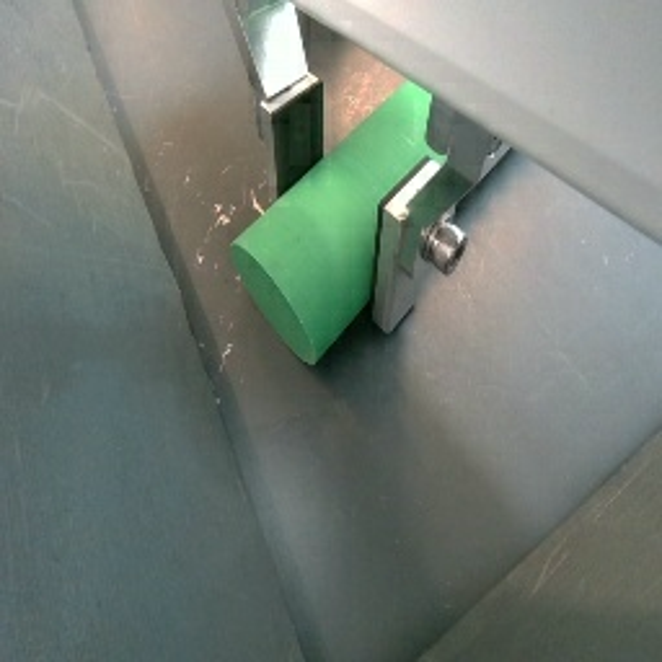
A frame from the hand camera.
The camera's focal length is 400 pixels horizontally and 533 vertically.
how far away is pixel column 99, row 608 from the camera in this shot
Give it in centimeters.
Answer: 8 cm
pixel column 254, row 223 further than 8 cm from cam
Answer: yes
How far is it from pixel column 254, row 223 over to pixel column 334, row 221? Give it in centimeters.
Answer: 3 cm
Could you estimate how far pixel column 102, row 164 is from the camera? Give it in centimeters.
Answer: 15 cm
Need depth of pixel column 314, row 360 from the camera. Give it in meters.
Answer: 0.14 m
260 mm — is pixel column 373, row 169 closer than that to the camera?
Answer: yes
